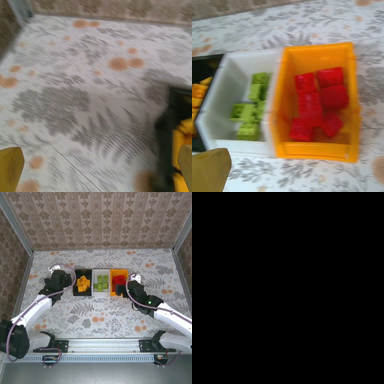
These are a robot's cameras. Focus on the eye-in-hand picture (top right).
[request] Is the white bin located at <237, 68> on the gripper's right or left side?
[reply] Pretty sure it's left.
[request] If the end effector travels 11 centimetres straight along where it's pointed, does it stop short of the white bin located at <237, 68>? (yes/no)
[reply] yes
[request] How far forward must the end effector still travel before its fingertips draw even with the orange bin located at <312, 59>?
[reply] 22.2 centimetres.
[request] Compute the lateral displacement of the orange bin located at <312, 59> from the center of the fingertips.
[reply] About 0.6 centimetres to the right.
